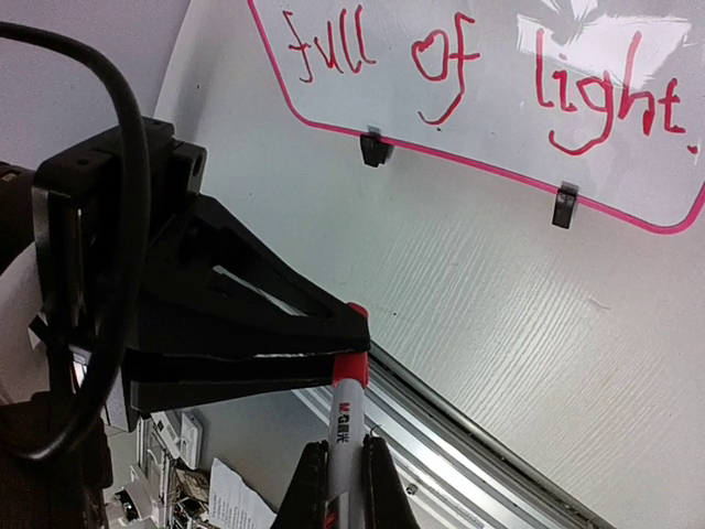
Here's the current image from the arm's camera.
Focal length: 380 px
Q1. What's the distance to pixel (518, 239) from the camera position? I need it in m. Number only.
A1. 0.274

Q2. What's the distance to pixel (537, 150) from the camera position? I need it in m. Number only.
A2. 0.219

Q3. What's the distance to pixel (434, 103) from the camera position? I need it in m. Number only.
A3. 0.246

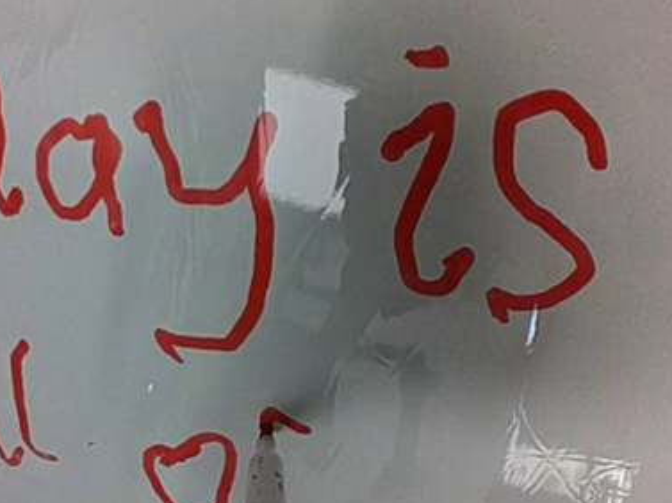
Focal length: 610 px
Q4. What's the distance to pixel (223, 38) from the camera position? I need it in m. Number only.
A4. 0.111

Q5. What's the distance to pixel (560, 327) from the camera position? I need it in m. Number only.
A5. 0.124

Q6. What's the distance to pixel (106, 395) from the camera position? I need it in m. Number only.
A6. 0.155

